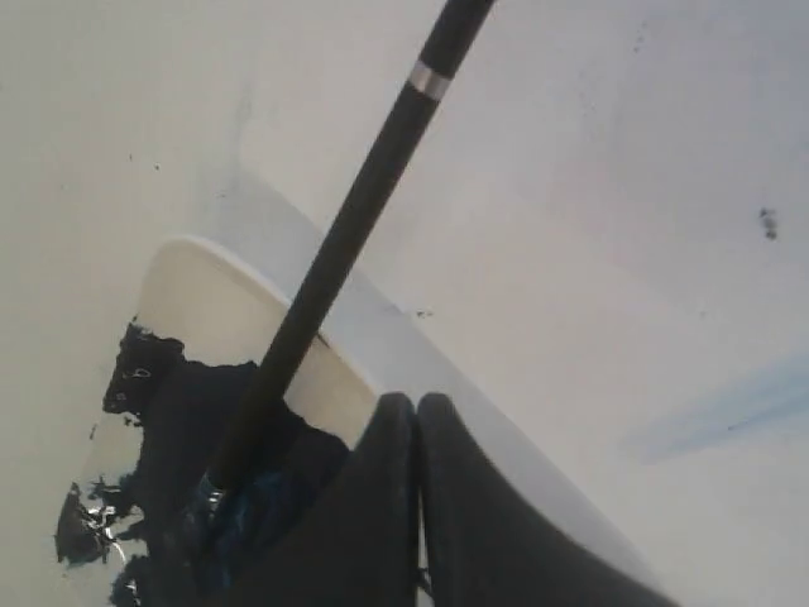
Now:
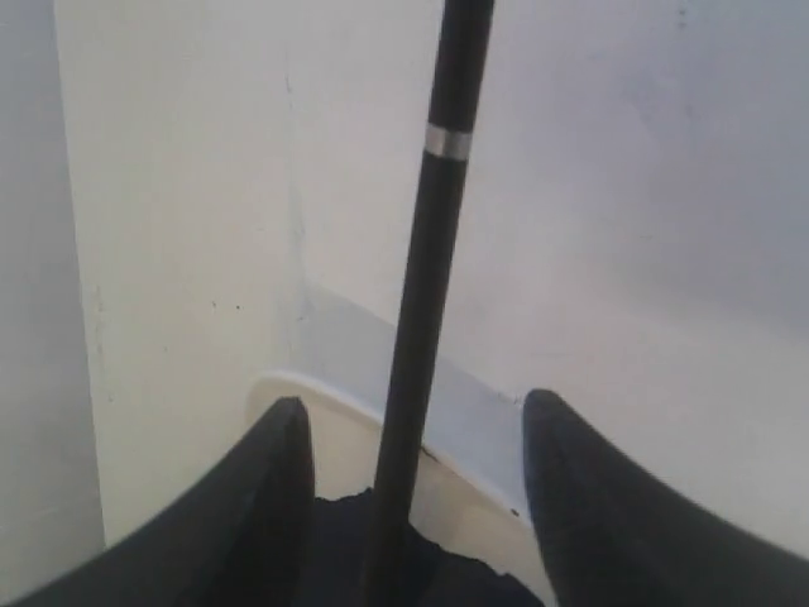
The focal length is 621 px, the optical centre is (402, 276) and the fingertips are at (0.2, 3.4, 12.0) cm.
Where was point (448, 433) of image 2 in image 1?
[342, 326]
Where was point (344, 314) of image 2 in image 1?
[271, 203]
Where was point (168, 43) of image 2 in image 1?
out of view
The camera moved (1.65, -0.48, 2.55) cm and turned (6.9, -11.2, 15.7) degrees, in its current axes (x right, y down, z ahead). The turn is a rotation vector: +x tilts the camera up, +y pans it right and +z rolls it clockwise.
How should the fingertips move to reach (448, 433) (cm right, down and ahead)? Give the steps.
Match in image 1: (342, 326)
Lens distortion: small
Without the rotation = (342, 326) rotated by (-6.9, 11.2, -15.7) degrees = (489, 400)
Shift in x = 489 - 448 = 41 px
Pixels from centre = 489 - 402 = 87 px
Depth = (focal length * move right - pixels from centre * move ahead) / shift = (621 * 1.65 - 87 * 2.55) / 41 = (1024.65 - 221.85) / 41 = 802.8 / 41 = 19.6 cm
Right of the camera = (x - centre x) * depth / focal length = (448 - 402) * 19.6 / 621 = 1.5 cm
Down from the camera = (y - centre y) * depth / focal length = (433 - 276) * 19.6 / 621 = 5.0 cm
Offset = (right, down, depth) - fingertips = (1.5, 5.0, 19.6) - (0.2, 3.4, 12.0) = (1.3, 1.6, 7.6) cm
Between the fingers? no
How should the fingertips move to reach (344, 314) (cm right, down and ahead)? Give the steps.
Match in image 1: (271, 203)
Lens distortion: small
Without the rotation = (271, 203) rotated by (-6.9, 11.2, -15.7) degrees = (389, 299)
Shift in x = 389 - 344 = 45 px
Pixels from centre = 389 - 402 = -13 px
Depth = (focal length * move right - pixels from centre * move ahead) / shift = (621 * 1.65 - (-13) * 2.55) / 45 = (1024.65 - (-33.15)) / 45 = 1057.8 / 45 = 23.5 cm
Right of the camera = (x - centre x) * depth / focal length = (344 - 402) * 23.5 / 621 = -2.2 cm
Down from the camera = (y - centre y) * depth / focal length = (314 - 276) * 23.5 / 621 = 1.4 cm
Offset = (right, down, depth) - fingertips = (-2.2, 1.4, 23.5) - (0.2, 3.4, 12.0) = (-2.4, -2.0, 11.5) cm
Between the fingers? no
